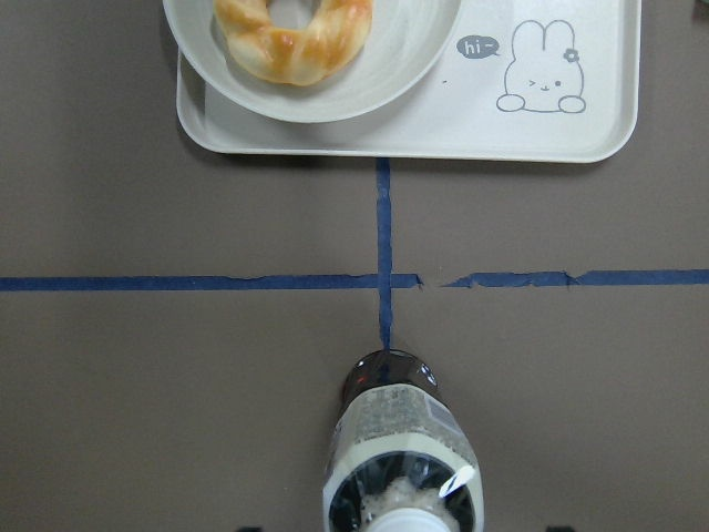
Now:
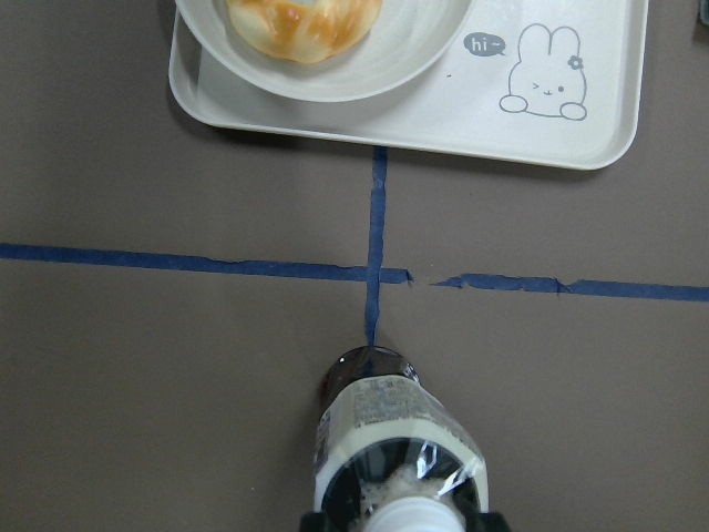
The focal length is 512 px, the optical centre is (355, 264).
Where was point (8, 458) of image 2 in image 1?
[64, 471]
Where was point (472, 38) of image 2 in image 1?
[465, 41]
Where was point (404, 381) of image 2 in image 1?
[409, 390]
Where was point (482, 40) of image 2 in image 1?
[475, 43]
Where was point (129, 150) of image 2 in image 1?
[146, 181]
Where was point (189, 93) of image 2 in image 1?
[198, 123]
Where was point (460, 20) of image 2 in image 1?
[450, 27]
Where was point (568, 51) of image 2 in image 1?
[563, 44]
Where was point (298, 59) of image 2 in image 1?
[296, 82]
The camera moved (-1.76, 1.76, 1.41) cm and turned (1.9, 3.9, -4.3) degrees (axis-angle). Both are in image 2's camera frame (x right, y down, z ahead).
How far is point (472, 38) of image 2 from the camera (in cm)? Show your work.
In image 1: (465, 41)
Lens distortion: small
Without the rotation = (465, 41) rotated by (-1.9, -3.9, 4.3) degrees = (443, 71)
Parallax in y = 71 - 38 = 33 px
Pixels from centre = 71 - 264 = -193 px
Depth = (focal length * move down - pixels from centre * move ahead) / parallax = (512 * 1.76 - (-193) * 1.41) / 33 = (901.12 - (-272.13)) / 33 = 1173.25 / 33 = 35.6 cm
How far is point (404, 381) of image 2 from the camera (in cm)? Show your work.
In image 1: (409, 390)
Lens distortion: small
Without the rotation = (409, 390) rotated by (-1.9, -3.9, 4.3) degrees = (364, 410)
Parallax in x = 364 - 404 = -40 px
Pixels from centre = 364 - 355 = 9 px
Depth = (focal length * move right - pixels from centre * move ahead) / parallax = (512 * (-1.76) - 9 * 1.41) / (-40) = (-901.12 - 12.69) / (-40) = -913.81 / (-40) = 22.8 cm
